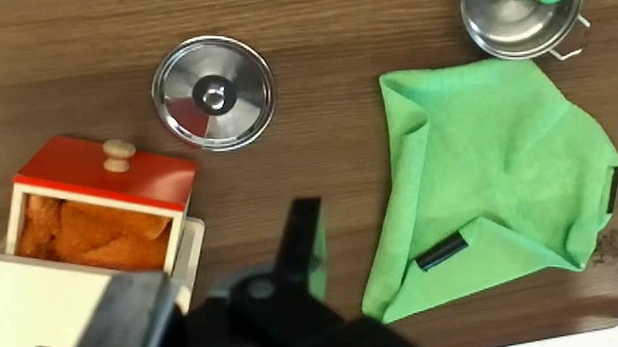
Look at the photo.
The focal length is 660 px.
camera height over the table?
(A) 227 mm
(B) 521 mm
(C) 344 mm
B
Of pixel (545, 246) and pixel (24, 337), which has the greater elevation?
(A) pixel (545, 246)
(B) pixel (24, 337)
B
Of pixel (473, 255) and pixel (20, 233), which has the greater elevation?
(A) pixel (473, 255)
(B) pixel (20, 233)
B
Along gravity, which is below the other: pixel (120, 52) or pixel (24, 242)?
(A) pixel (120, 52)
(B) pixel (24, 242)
A
